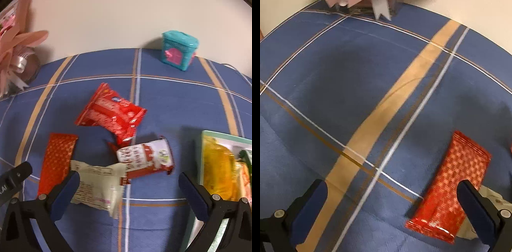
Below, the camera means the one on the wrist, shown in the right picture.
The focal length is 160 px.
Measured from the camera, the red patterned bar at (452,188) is 141 millimeters away.
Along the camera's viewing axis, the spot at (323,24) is 264 millimeters out.
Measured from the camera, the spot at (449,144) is 168 millimeters away.
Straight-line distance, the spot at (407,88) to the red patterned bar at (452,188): 132 millimeters.
